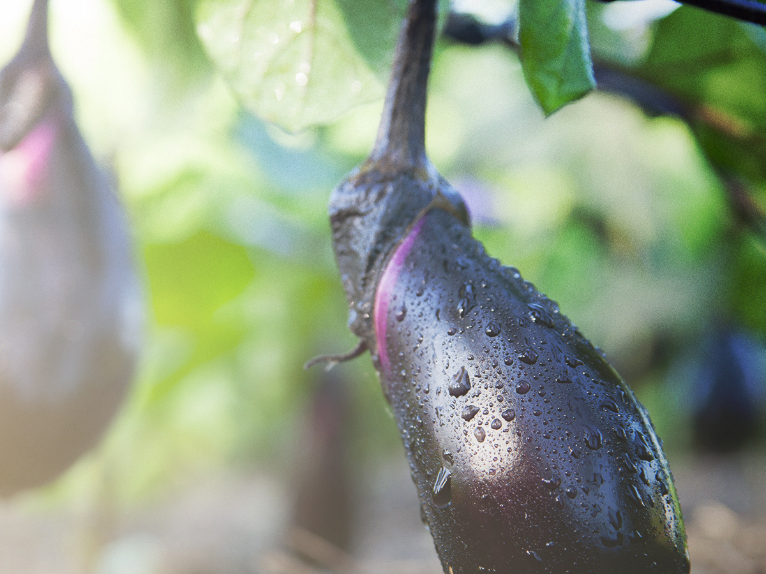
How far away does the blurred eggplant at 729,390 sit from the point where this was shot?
686 mm
